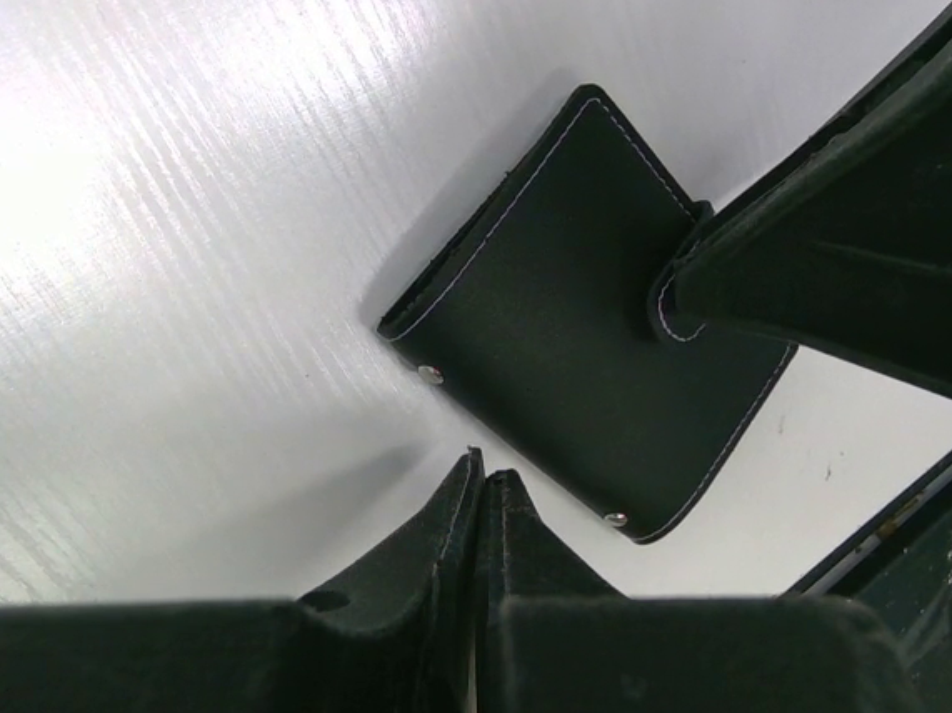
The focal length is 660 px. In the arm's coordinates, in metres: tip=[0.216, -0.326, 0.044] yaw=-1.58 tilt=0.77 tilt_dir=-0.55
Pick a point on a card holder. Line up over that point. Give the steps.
Card holder: at (541, 327)
Spot straight below the gripper: (448, 451)
Gap right in the image ≈ 0.020 m
Gap up in the image ≈ 0.033 m
Image right, in the arm's axes = (cos(yaw), sin(yaw)) = (cos(-1.58), sin(-1.58)) = (-0.009, -1.000)
Image up, in the arm's axes = (-sin(yaw), cos(yaw)) = (1.000, -0.009)
Move = gap right × image right + gap up × image up = 0.020 × (-0.009, -1.000) + 0.033 × (1.000, -0.009) = (0.033, -0.020) m
Goal = tip + move = (0.216, -0.326) + (0.033, -0.020) = (0.249, -0.346) m
Distance to move = √(0.033² + (-0.020)²) = 0.039 m
Already lined up (within 0.02 m)? 0.039 ≥ 0.02, so no
